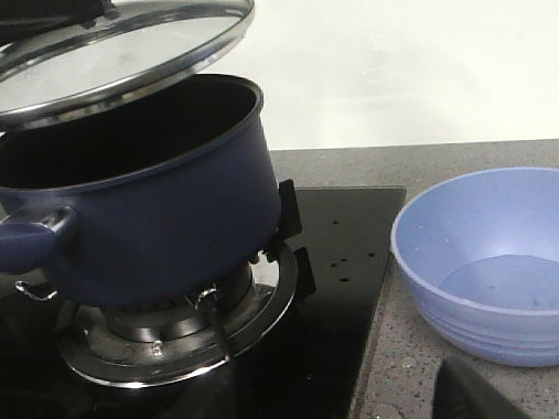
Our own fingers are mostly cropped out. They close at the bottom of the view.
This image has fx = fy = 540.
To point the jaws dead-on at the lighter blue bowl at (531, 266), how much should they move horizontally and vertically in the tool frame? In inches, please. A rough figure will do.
It's 5 inches right and 3 inches down in the gripper's frame.
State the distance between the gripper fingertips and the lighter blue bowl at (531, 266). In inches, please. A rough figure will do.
About 11 inches from the lighter blue bowl.
